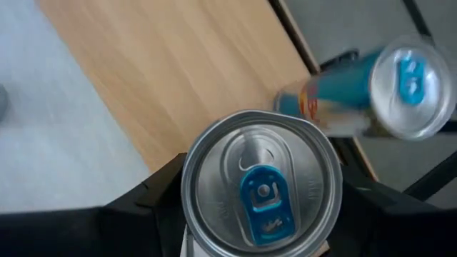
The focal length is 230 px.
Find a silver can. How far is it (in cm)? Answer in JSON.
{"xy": [262, 178], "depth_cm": 7.4}
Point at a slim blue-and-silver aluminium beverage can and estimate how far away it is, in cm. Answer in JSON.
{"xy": [384, 96], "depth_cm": 11.7}
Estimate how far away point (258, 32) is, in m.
0.241
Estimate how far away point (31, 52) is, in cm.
24.8
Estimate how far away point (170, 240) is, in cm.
6.8
